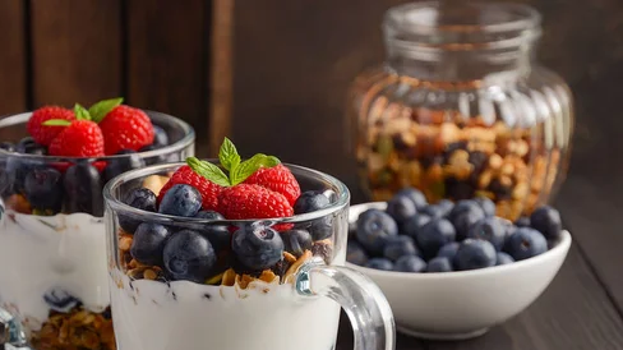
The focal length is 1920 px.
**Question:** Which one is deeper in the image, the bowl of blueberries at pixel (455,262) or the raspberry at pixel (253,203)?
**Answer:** the bowl of blueberries

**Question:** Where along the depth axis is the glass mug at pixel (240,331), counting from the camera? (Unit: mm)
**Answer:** 729mm

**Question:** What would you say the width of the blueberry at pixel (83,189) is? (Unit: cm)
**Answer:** 1.5cm

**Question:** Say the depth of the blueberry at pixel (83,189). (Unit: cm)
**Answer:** 79.9cm

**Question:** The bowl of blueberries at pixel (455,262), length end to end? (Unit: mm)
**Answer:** 99mm

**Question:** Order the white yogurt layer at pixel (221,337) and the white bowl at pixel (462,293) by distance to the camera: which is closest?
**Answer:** the white yogurt layer

